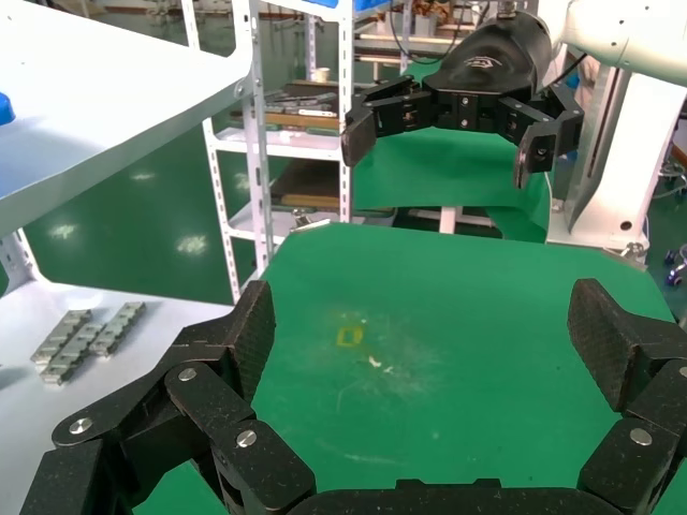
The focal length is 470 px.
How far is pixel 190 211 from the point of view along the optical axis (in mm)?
2436

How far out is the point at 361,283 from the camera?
640mm

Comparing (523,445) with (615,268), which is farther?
(615,268)

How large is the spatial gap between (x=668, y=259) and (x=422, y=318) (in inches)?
85.40

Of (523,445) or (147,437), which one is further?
(523,445)

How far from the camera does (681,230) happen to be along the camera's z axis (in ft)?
7.82

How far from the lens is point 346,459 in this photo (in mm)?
410

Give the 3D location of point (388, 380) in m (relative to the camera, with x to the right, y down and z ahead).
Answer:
(0.048, 0.131, 0.492)

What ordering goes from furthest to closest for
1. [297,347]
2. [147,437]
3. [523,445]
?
[297,347], [523,445], [147,437]

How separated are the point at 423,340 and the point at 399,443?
0.486 ft

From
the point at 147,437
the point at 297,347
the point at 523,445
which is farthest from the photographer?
the point at 297,347

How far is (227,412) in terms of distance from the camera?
0.10 metres

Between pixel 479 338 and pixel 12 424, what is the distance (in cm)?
53.6

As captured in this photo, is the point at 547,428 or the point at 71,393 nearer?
the point at 547,428

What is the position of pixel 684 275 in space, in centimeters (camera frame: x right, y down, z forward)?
(162.9, 8.4, 207.2)

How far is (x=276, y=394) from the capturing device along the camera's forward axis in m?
0.48

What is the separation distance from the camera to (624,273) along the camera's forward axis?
2.188 feet

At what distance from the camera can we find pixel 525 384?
0.48 meters

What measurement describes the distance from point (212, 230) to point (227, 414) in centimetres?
227.3

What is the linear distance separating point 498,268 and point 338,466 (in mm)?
394

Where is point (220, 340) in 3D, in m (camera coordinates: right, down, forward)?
(-0.032, 0.022, 0.126)

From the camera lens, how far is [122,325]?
2.190 ft

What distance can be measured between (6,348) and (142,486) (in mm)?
676
